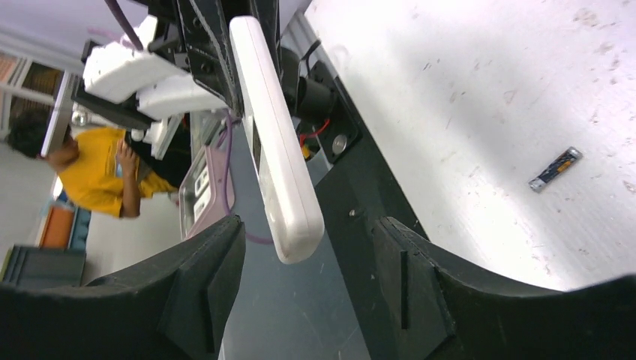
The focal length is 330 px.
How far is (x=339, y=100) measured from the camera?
1.653ft

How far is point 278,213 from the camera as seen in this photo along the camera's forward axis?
14.1 centimetres

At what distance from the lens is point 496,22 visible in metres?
0.334

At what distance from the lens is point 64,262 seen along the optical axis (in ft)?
6.882

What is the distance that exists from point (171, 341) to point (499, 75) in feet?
1.169

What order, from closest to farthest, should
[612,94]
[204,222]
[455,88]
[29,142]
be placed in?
[612,94], [455,88], [204,222], [29,142]

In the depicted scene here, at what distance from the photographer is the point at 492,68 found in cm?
32.7

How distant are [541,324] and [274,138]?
12.1 centimetres

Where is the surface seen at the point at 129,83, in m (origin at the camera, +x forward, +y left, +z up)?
(0.437, 0.252, 0.130)

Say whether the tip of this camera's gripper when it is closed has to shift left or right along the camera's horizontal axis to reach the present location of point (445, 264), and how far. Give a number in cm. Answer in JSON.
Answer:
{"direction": "right", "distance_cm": 3.8}

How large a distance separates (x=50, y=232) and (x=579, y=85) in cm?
297.5

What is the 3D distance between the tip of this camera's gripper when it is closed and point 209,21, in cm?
13.2

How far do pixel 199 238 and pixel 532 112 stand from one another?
1.006ft

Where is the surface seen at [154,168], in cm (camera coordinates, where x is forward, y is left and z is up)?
(167.5, 83.5, 5.7)

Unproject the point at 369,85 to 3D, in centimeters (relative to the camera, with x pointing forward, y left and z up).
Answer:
(47.1, -7.8, 13.6)

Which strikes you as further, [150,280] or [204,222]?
[204,222]

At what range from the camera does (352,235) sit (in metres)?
0.431

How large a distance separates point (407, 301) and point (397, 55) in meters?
0.405

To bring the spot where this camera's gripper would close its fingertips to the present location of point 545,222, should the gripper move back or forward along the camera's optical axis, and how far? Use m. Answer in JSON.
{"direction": "forward", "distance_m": 0.115}

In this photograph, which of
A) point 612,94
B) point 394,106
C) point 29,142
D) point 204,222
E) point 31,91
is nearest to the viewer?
point 612,94

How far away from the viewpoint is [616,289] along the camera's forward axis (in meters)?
0.035

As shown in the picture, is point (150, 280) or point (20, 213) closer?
point (150, 280)

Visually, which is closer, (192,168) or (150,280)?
(150,280)

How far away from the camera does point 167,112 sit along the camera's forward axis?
1.711 feet

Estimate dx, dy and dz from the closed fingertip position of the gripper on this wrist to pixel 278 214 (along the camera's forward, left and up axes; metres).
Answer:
(-0.008, 0.013, 0.003)

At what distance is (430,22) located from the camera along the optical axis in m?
0.405

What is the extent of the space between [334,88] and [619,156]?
36.8cm
